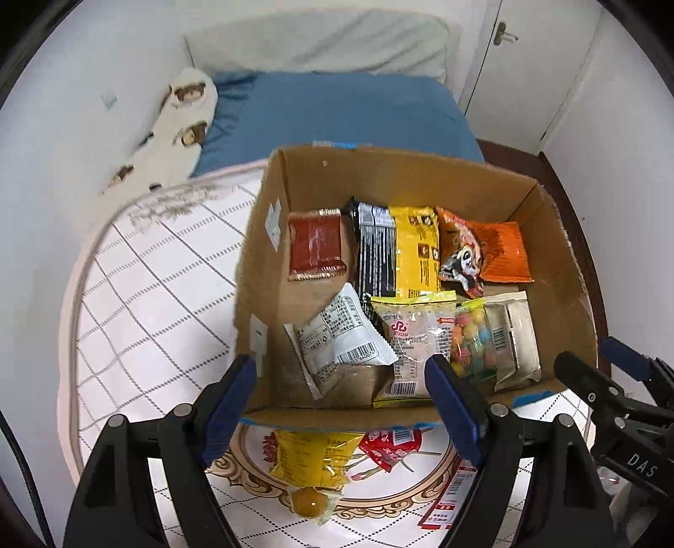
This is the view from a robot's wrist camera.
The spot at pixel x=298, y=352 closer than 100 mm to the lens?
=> No
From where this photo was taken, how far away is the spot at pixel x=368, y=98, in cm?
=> 93.4 cm
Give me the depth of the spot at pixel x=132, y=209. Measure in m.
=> 0.307 m
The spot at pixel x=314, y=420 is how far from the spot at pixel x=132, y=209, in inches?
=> 15.8 in
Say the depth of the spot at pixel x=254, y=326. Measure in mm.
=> 197 mm
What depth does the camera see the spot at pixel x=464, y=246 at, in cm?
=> 26.1 cm
